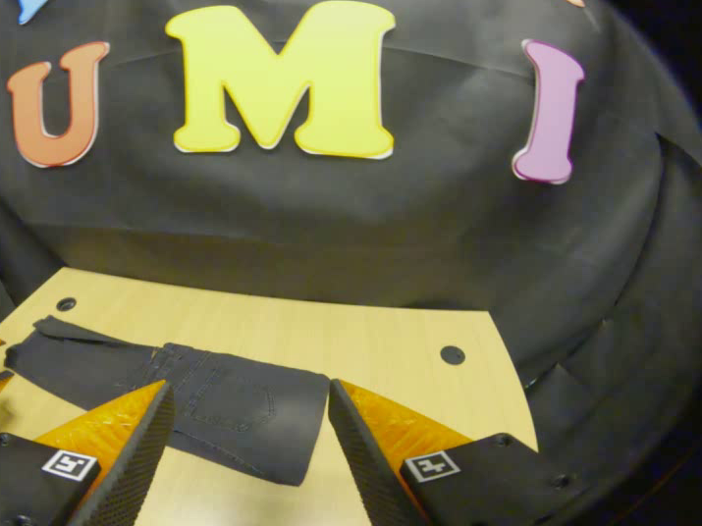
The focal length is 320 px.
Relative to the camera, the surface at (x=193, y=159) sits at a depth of 46 centimeters.
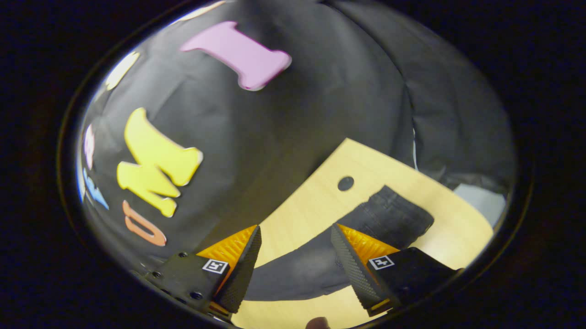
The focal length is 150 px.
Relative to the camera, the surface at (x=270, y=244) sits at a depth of 48 centimeters.
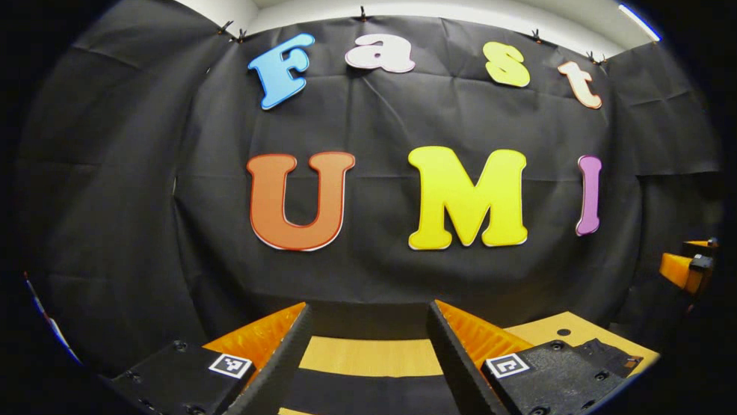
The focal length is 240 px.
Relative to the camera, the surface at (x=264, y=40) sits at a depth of 66 centimeters.
